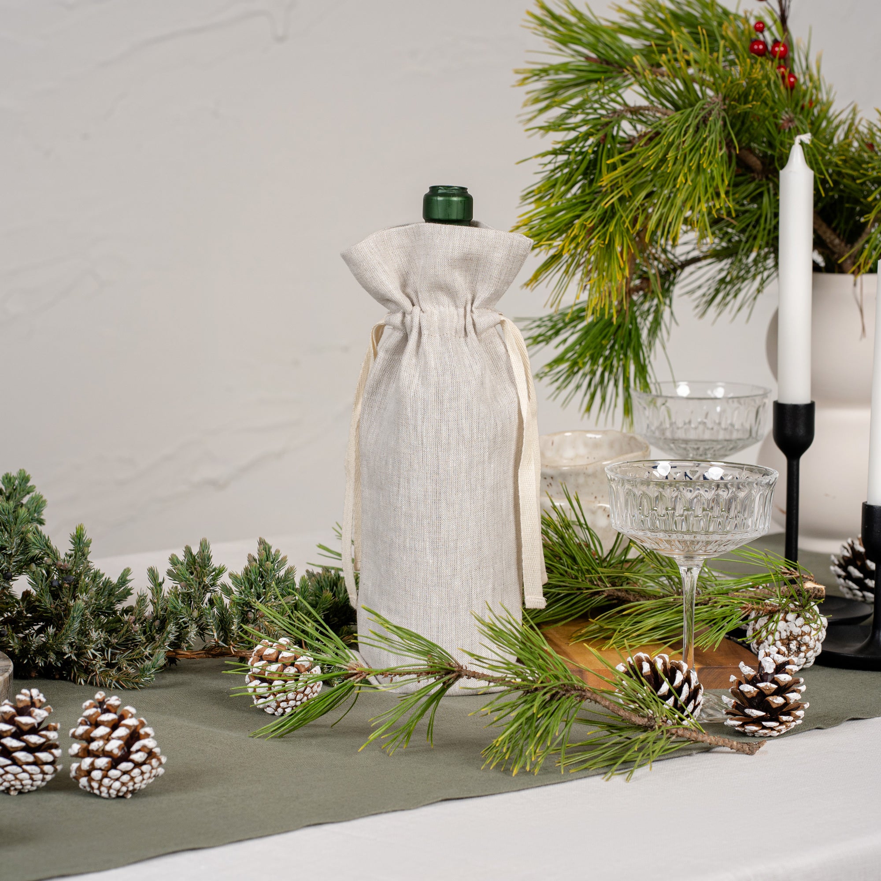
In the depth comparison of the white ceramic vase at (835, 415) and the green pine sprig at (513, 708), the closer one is the green pine sprig.
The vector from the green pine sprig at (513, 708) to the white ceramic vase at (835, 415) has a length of 547 mm.
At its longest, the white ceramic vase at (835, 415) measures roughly 225 mm.
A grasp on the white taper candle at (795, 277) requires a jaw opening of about 20 mm.
